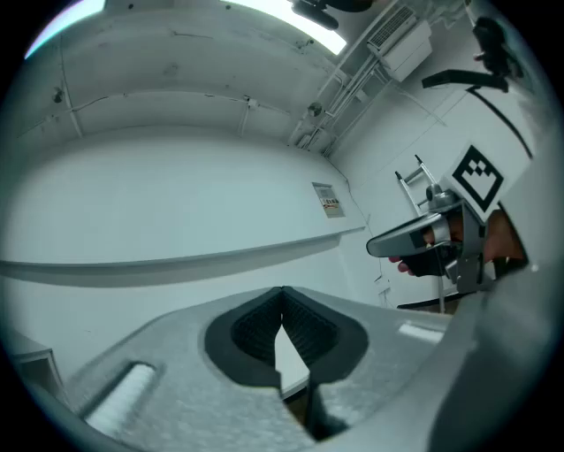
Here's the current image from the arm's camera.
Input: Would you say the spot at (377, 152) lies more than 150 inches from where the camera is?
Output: No
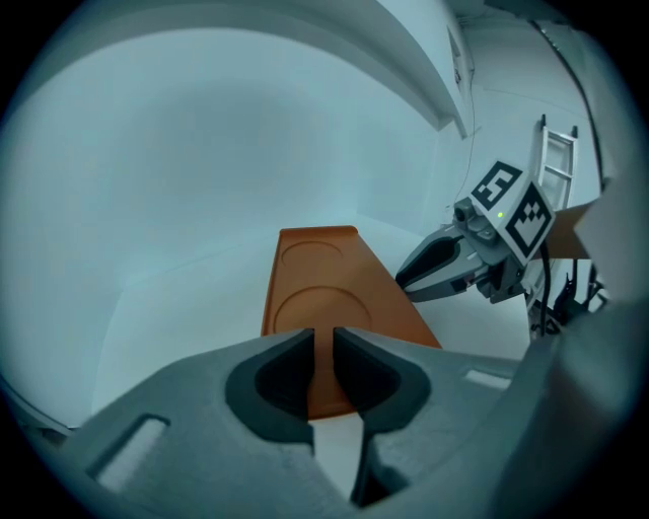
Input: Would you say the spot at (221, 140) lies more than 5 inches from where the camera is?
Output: Yes
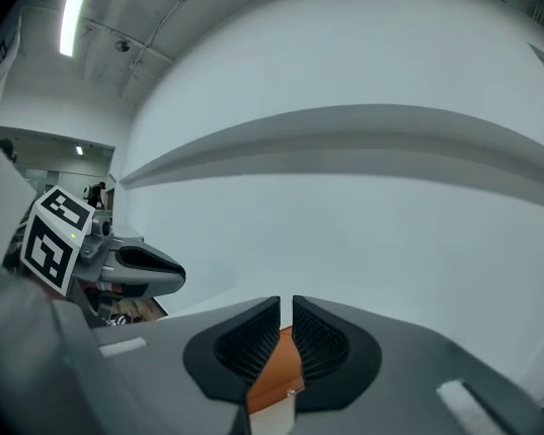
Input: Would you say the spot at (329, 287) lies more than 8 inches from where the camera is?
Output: Yes
